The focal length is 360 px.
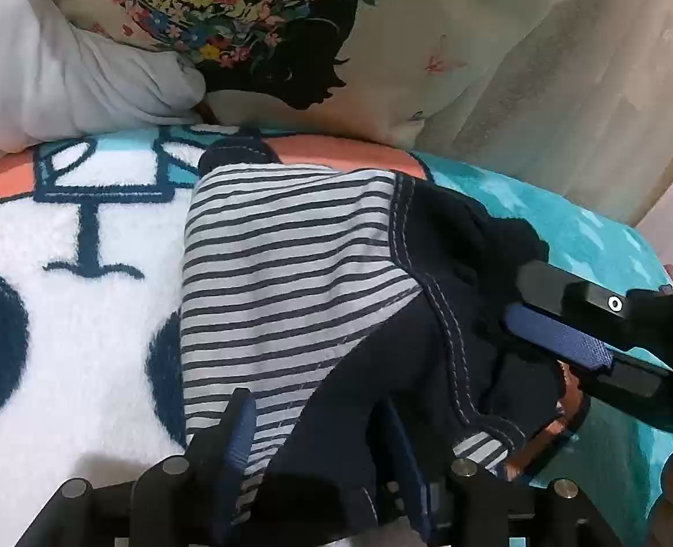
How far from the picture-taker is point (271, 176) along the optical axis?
0.148 metres

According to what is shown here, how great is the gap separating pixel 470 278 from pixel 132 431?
14.4 centimetres

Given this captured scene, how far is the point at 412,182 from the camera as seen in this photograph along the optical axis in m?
0.145

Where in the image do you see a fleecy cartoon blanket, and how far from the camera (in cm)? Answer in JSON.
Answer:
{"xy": [34, 427], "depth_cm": 8.8}

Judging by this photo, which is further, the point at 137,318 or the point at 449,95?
the point at 449,95

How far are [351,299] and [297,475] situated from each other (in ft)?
0.195

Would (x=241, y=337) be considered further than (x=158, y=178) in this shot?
No

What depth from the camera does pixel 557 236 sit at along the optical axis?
30.2cm

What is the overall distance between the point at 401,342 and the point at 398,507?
52 mm

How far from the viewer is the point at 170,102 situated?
8.26 inches

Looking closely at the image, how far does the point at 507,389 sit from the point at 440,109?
26.2 centimetres

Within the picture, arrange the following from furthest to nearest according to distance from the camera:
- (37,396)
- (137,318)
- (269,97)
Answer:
1. (269,97)
2. (137,318)
3. (37,396)

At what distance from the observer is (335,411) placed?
105 millimetres

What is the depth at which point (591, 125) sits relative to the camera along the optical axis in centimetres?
32.3

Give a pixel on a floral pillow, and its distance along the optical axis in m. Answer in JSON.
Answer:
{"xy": [380, 24], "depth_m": 0.172}

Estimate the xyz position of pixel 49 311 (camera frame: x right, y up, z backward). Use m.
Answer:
(-0.129, -0.014, -0.120)

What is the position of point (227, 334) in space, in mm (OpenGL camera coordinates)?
(-38, -21, -119)

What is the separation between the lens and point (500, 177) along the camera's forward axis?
1.106 feet

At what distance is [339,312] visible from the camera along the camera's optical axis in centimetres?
11.7
